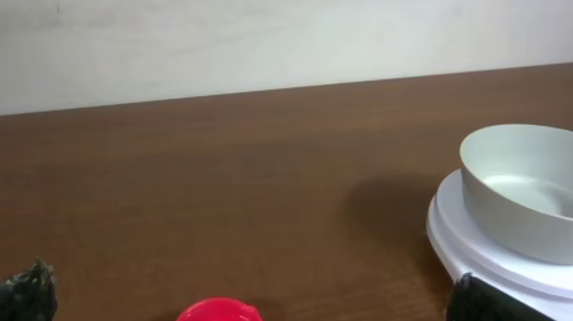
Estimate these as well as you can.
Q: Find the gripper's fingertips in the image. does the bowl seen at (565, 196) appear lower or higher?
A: higher
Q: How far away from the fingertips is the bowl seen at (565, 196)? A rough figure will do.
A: 33 cm
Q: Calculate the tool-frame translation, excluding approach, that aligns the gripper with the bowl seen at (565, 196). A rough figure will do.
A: right: 24 cm; down: 10 cm
